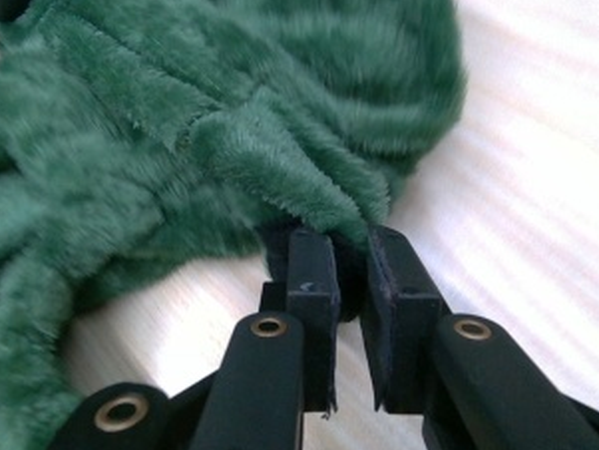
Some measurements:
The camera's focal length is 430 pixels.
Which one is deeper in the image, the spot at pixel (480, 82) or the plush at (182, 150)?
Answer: the spot at pixel (480, 82)
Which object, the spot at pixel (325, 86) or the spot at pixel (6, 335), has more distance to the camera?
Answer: the spot at pixel (325, 86)
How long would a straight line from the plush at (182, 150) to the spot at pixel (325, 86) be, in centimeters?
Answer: about 5.2 cm
